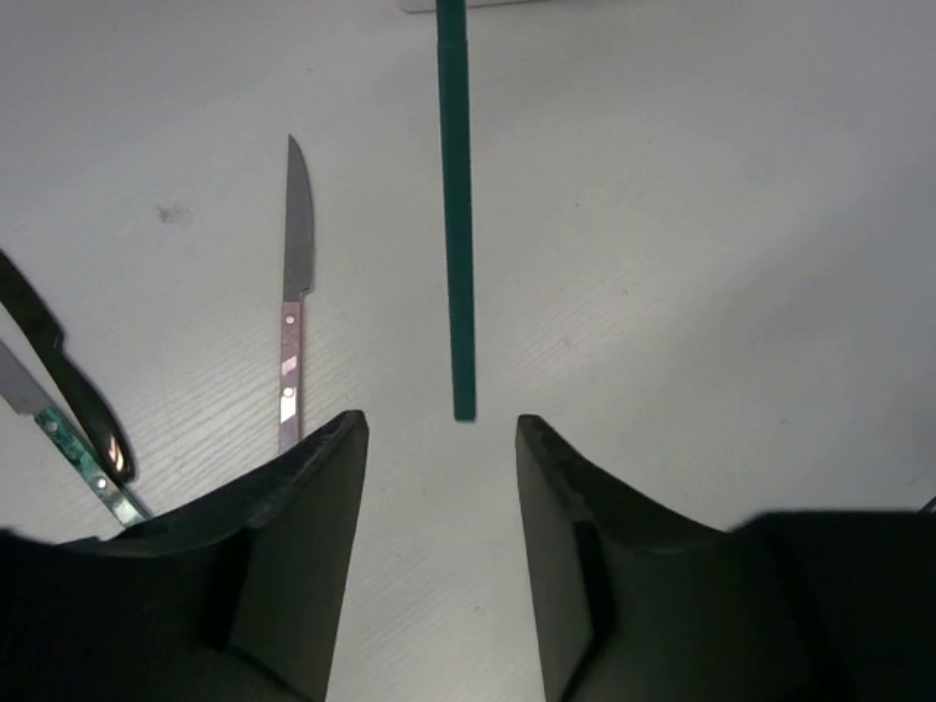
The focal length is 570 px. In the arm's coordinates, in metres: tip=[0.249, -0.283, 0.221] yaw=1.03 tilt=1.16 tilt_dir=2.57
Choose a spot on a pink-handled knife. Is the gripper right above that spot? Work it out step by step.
Pink-handled knife: pixel (300, 242)
Going straight down, the gripper lands at: (429, 478)
Error right in the picture ≈ -0.086 m
Error up in the picture ≈ 0.149 m
Picture right, in the arm's axes = (cos(yaw), sin(yaw)) = (cos(1.03), sin(1.03)) = (0.515, 0.857)
Picture up, in the arm's axes = (-sin(yaw), cos(yaw)) = (-0.857, 0.515)
Move = error right × picture right + error up × picture up = -0.086 × (0.515, 0.857) + 0.149 × (-0.857, 0.515) = (-0.172, 0.003) m
Goal = tip + move = (0.249, -0.283) + (-0.172, 0.003) = (0.077, -0.280) m
Length of the move = √((-0.172)² + 0.003²) = 0.172 m
Lined up (within 0.02 m)? 0.172 ≥ 0.02, so no
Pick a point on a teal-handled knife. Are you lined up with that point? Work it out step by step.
Teal-handled knife: pixel (21, 391)
Going straight down, the gripper lands at: (429, 478)
Error right in the picture ≈ -0.246 m
Error up in the picture ≈ 0.048 m
Picture right, in the arm's axes = (cos(yaw), sin(yaw)) = (cos(1.03), sin(1.03)) = (0.515, 0.857)
Picture up, in the arm's axes = (-sin(yaw), cos(yaw)) = (-0.857, 0.515)
Move = error right × picture right + error up × picture up = -0.246 × (0.515, 0.857) + 0.048 × (-0.857, 0.515) = (-0.168, -0.186) m
Goal = tip + move = (0.249, -0.283) + (-0.168, -0.186) = (0.081, -0.469) m
Length of the move = √((-0.168)² + (-0.186)²) = 0.251 m
Lined up (within 0.02 m)? 0.251 ≥ 0.02, so no
